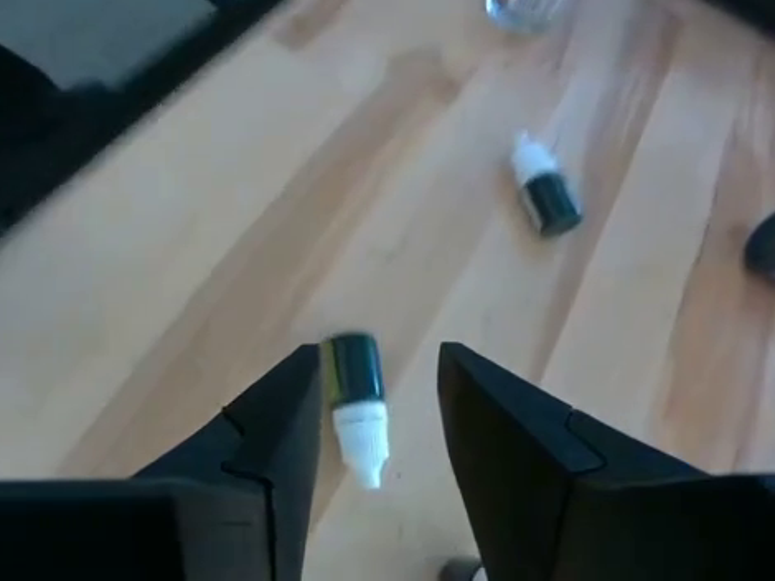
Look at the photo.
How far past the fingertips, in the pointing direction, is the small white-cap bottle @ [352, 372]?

5.4 cm.

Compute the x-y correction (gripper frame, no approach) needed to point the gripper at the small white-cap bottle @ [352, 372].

Left by 0.7 cm; down by 3.0 cm.

